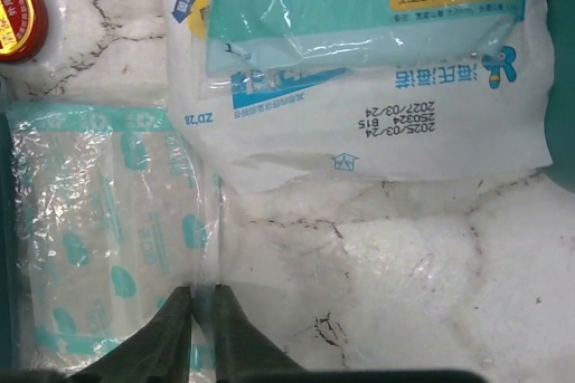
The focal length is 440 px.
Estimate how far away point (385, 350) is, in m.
0.152
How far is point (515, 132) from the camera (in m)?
0.112
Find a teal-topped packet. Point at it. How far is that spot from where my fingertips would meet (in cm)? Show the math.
Where the fingertips would meet: at (204, 297), depth ≈ 14.9 cm
Teal-topped packet: at (310, 18), depth ≈ 10.4 cm
Ahead = object depth - fingertip depth = 10.4 - 14.9 = -4.5 cm
Right of the fingertips ≈ 2.7 cm
Down from the fingertips ≈ -7.2 cm
Total distance = √(ahead² + right² + down²) = √((-4.5)² + 2.7² + (-7.2)²) = 8.9 cm
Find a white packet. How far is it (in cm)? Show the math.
Position in the image: (446, 120)
Edge pixels: (170, 80), (552, 80)
Apparent size = 552 - 170 = 382 px
Actual size ≈ 9.5 cm
Distance from the camera = focal length × actual size / apparent size = 440 × 9.5 / 382 = 10.9 cm
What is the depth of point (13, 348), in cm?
16.4
